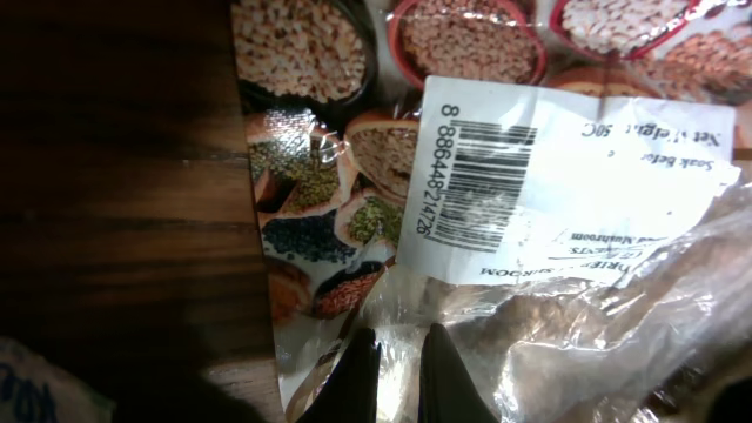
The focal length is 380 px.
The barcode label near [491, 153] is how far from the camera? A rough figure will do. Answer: 7 cm
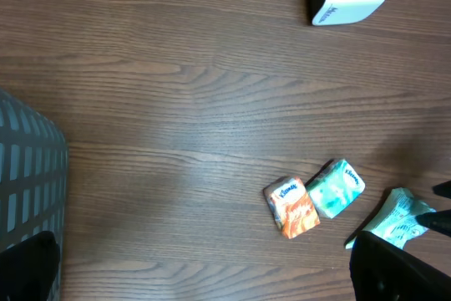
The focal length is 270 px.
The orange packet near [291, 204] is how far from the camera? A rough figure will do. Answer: 38 cm
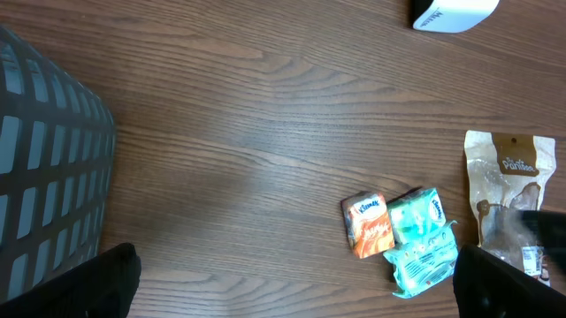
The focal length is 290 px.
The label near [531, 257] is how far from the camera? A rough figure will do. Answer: 40 cm
